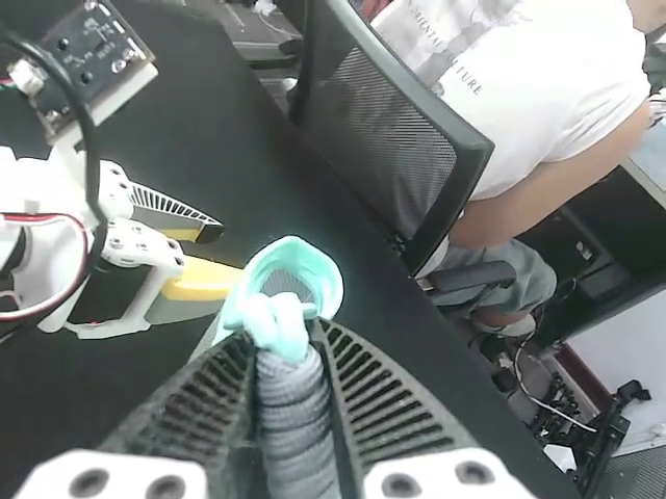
(1) What's the camera's distance to the point at (501, 116)? Reply in plain English.
Solution: Relative to the camera, the point at (501, 116) sits at a depth of 0.584m.
(2) Guess how far the point at (325, 233) is from the lens. Reply in plain English.
Solution: The point at (325, 233) is at a depth of 0.520m.
(3) From the point at (500, 447), how far is the point at (479, 142)? Reply in plain English.
Solution: The straight-line distance between the point at (500, 447) and the point at (479, 142) is 0.310m.
(4) the point at (402, 267) vs the point at (500, 447), which is further away
Reply in plain English.
Solution: Comparing the point at (402, 267) with the point at (500, 447), the object at greater depth is the point at (402, 267).
(5) What's the distance from my viewpoint to the point at (588, 43)? Reply in plain English.
Solution: The distance from the camera to the point at (588, 43) is 0.560m.
(6) Work out how much farther the point at (479, 142) lies from the camera than the point at (191, 334) does. Reply in plain English.
Solution: The point at (479, 142) is farther from the camera than the point at (191, 334) by 0.101m.
